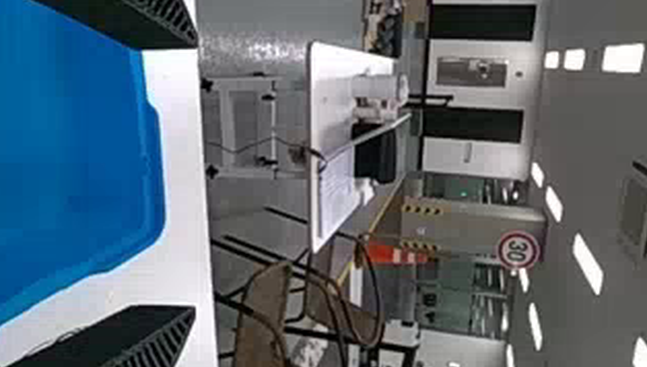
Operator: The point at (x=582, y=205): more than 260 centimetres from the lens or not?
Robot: yes
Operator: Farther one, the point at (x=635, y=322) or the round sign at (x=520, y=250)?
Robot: the round sign at (x=520, y=250)
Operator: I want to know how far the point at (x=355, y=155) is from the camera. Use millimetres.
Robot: around 1623 millimetres
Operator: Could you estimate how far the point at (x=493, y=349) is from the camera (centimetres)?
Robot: around 1021.5 centimetres
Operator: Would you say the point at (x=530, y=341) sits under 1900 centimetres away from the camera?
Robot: yes
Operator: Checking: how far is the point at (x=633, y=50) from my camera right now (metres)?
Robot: around 4.342 metres
